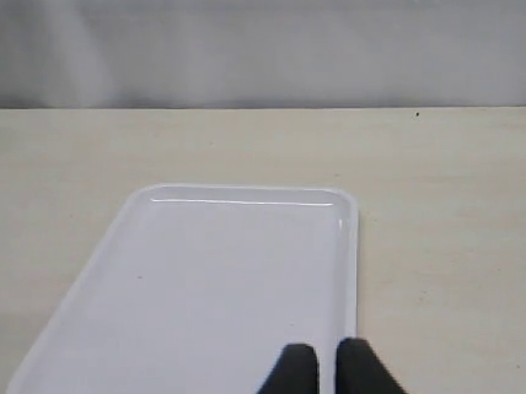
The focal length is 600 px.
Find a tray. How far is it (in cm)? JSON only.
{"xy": [203, 278], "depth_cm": 46.5}
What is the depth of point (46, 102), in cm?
76.6
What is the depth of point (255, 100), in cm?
74.8
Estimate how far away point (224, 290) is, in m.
0.453
